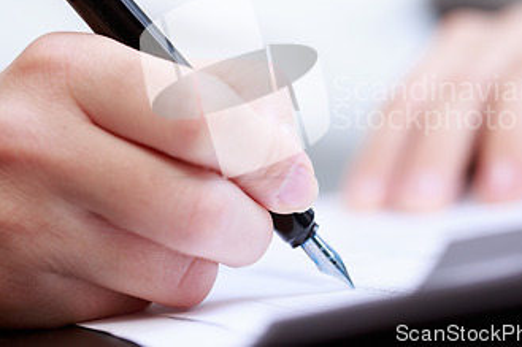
### Distance between the spot at pixel <224, 233> and the pen nib at <327, 259> please
I need it in cm.
about 3.5 centimetres

### What's the z-distance of the spot at pixel <235, 59> from the camera? I need it in cm.
about 25.9 centimetres

### Determine the distance from the spot at pixel <295, 84> to the spot at pixel <16, 151>. I need it in cm.
about 6.6 centimetres

### What's the depth to the pen nib? I need it in cm.
about 27.3 centimetres

### How far off is the spot at pixel <16, 151> from whoever took this picture? I need it in cm.
about 25.1 centimetres

### How far off is the spot at pixel <224, 233> from whoever took this picture? I need it in cm.
about 24.9 centimetres

### Camera distance of the spot at pixel <295, 84>? I need it in cm.
about 26.5 centimetres

